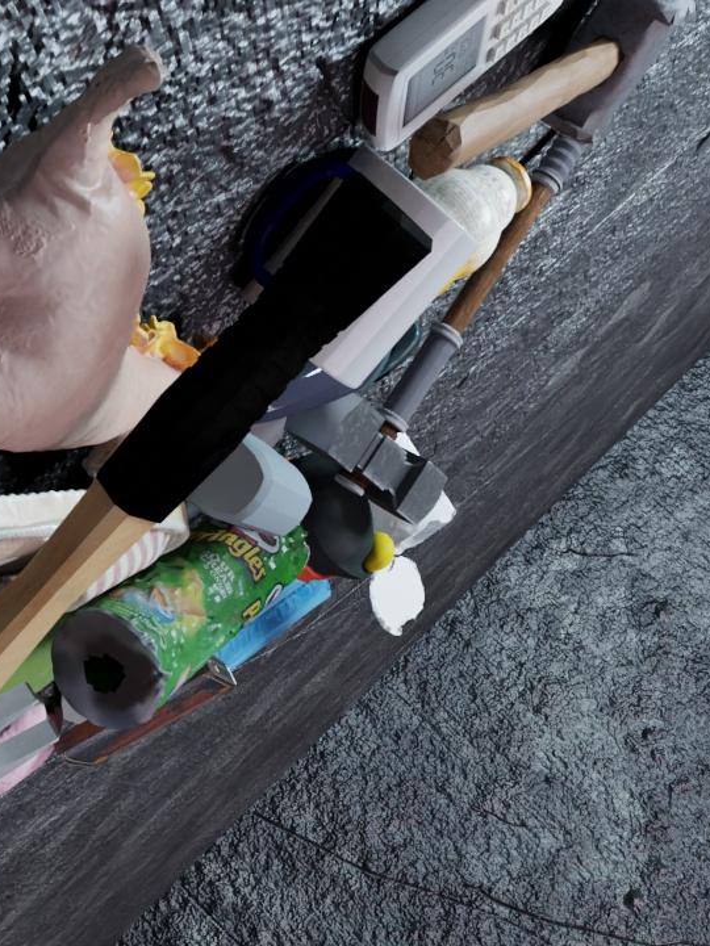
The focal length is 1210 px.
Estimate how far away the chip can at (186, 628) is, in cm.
74.1
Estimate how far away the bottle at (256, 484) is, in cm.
70.8
